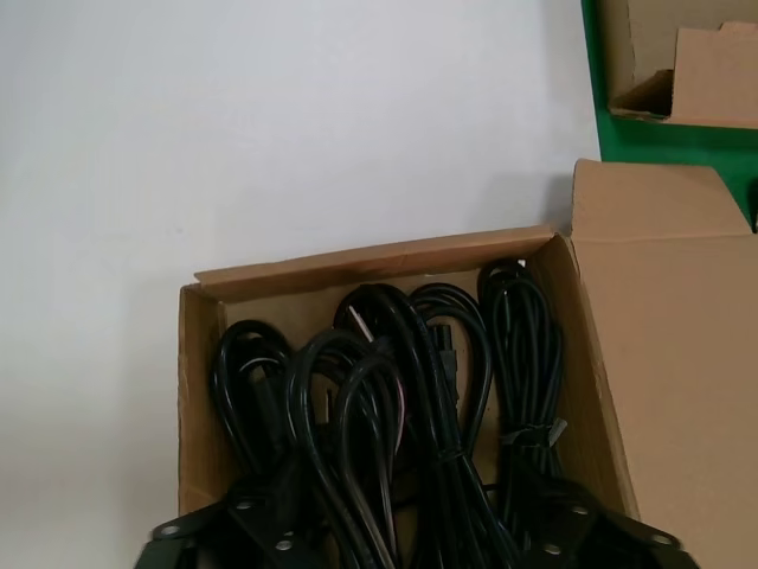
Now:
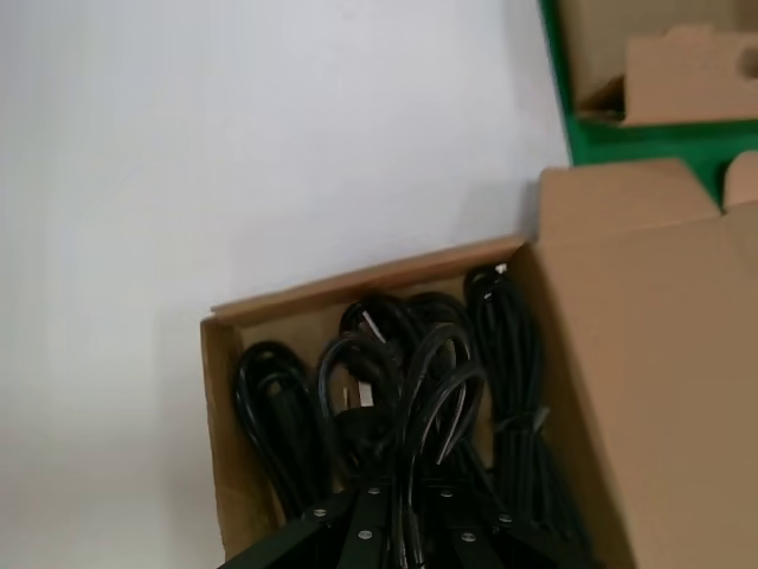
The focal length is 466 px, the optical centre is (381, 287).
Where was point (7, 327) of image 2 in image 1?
out of view
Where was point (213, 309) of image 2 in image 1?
[197, 276]
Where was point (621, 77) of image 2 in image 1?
[667, 72]
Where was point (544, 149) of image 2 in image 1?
[575, 145]
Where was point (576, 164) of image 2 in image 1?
[606, 161]
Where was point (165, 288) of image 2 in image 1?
[144, 252]
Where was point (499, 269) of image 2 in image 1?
[521, 263]
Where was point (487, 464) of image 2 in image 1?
[487, 480]
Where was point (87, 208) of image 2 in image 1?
[65, 153]
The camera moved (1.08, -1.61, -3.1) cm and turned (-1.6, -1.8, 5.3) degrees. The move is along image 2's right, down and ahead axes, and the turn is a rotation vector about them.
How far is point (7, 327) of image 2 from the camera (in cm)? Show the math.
Same point in image 1: out of view, so can't triangulate
Depth ≈ 28.5 cm
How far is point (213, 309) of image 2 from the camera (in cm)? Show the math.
Same point in image 1: (197, 276)
Lens distortion: small
Without the rotation = (197, 276) rotated by (1.6, 1.8, -5.3) degrees = (213, 279)
Parallax in y = 279 − 309 = -30 px
Pixels from centre = 279 − 287 = -8 px
Depth = (focal length × move down − pixels from centre × move ahead) ÷ parallax = (466 × (-1.61) − (-8) × (-3.1)) ÷ (-30) = (-750.26 − 24.8) ÷ (-30) = -775.06 ÷ (-30) = 25.8 cm
